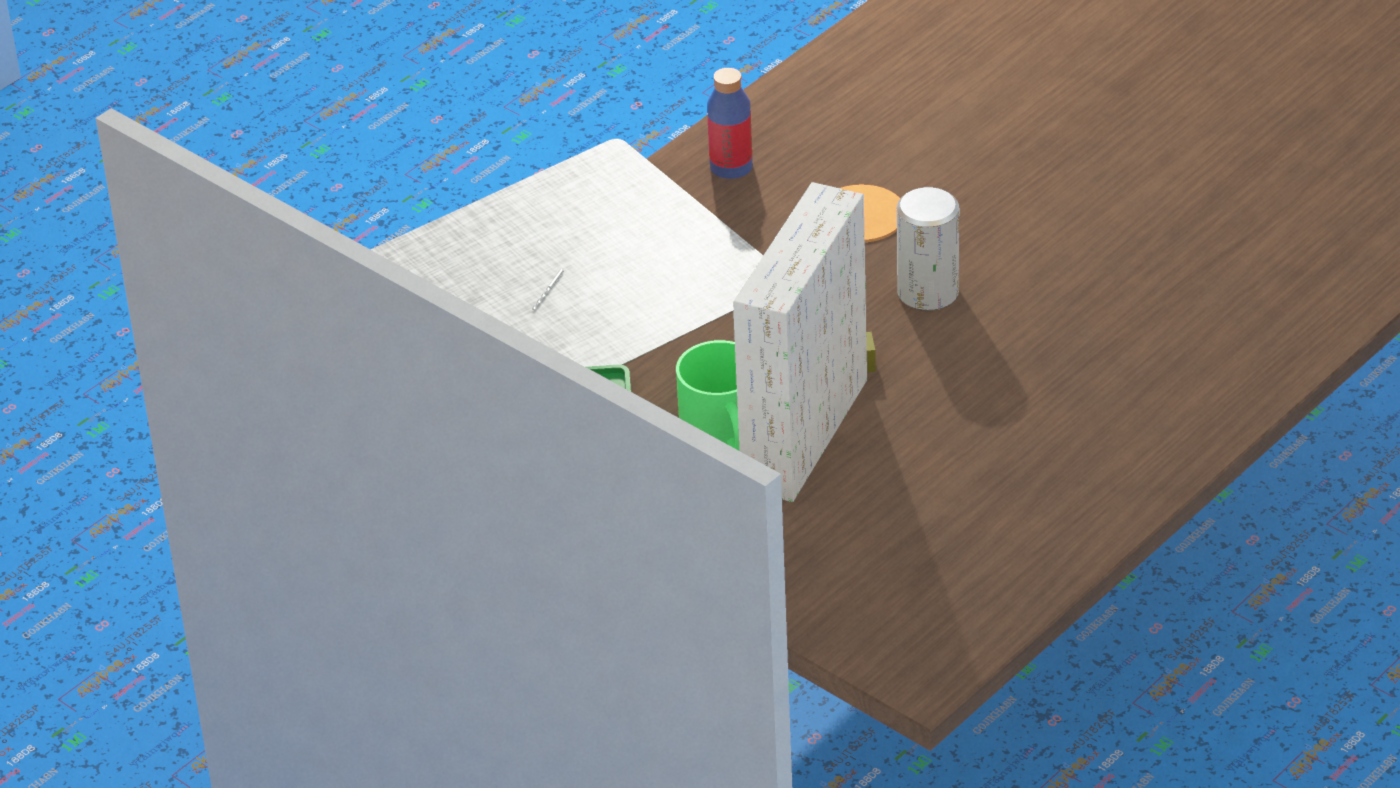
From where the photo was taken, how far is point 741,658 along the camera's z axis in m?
3.485

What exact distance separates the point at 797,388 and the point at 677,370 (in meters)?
0.161

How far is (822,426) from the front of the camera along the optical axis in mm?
4052

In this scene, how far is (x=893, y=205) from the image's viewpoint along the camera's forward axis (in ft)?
14.364

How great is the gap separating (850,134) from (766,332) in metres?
0.655

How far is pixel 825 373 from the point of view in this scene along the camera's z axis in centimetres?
402.0

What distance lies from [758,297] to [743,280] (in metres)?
0.415

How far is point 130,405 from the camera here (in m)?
5.148

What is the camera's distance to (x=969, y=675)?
382.1cm

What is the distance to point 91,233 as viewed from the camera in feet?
17.811

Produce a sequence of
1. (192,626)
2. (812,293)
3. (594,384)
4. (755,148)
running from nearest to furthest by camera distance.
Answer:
(594,384), (812,293), (192,626), (755,148)

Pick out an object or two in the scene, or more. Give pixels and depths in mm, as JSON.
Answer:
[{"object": "box", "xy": [802, 335], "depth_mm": 3921}]

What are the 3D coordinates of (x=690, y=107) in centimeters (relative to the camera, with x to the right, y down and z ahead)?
(-1.3, -40.4, 559.4)

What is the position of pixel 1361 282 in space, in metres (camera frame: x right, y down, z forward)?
(0.709, -0.120, 4.250)

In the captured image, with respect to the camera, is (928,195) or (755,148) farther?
(755,148)

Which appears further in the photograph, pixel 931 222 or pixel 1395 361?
pixel 1395 361

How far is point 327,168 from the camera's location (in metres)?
5.519

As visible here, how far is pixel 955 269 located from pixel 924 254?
0.051 m
